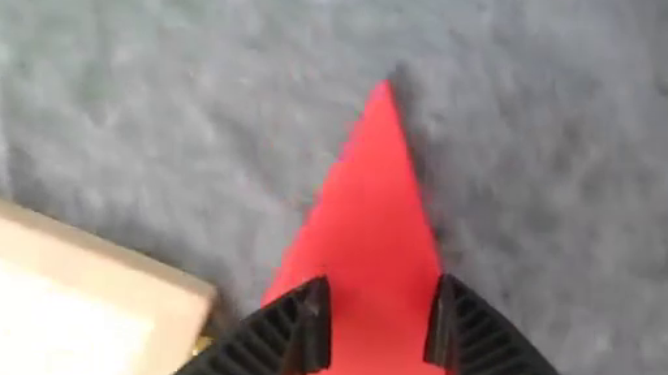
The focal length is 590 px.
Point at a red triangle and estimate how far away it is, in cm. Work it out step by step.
Pixel: (366, 237)
Edge pixels: (276, 276), (439, 269)
Size in the image = √((439 − 276)² + (276 − 269)²) = 163 px
Actual size ≈ 3.5 cm
Distance = focal length × actual size / size in the image = 590 × 3.5 / 163 = 12.7 cm
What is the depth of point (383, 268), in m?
0.126
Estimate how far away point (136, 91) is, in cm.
11.5
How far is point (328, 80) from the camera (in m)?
0.113
